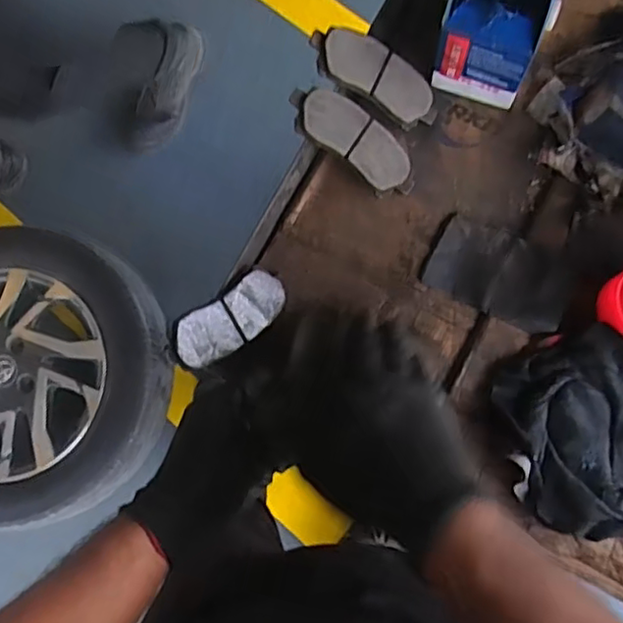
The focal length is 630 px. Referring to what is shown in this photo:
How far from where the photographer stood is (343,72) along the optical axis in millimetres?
527

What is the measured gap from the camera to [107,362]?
1.24 meters

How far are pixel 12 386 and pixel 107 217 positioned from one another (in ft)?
1.51

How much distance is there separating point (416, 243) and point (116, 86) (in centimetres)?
110.3

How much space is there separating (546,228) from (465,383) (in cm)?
15.1

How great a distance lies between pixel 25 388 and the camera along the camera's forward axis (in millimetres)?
1257

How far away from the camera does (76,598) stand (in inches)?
14.18

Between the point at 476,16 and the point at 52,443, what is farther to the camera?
the point at 52,443

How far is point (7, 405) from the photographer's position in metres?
1.24

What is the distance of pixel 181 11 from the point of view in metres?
1.50

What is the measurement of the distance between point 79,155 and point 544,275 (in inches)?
49.99

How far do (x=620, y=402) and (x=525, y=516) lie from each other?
11.4 cm

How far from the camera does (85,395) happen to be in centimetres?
122.7

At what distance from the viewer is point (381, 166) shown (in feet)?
1.74

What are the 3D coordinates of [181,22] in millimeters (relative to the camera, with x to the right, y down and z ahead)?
(-312, -693, 1498)

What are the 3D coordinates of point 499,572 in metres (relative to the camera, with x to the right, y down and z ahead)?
(0.098, 0.136, 0.326)

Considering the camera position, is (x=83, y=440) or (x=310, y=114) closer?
(x=310, y=114)

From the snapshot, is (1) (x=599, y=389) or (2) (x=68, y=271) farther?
(2) (x=68, y=271)

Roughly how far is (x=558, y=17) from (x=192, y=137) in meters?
1.15

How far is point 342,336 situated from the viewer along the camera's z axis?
0.48m

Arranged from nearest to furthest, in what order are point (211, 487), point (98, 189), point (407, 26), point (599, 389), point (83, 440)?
point (211, 487), point (599, 389), point (407, 26), point (83, 440), point (98, 189)

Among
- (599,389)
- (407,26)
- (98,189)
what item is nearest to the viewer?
(599,389)

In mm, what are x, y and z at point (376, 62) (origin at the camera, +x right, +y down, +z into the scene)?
(56, -214, 538)
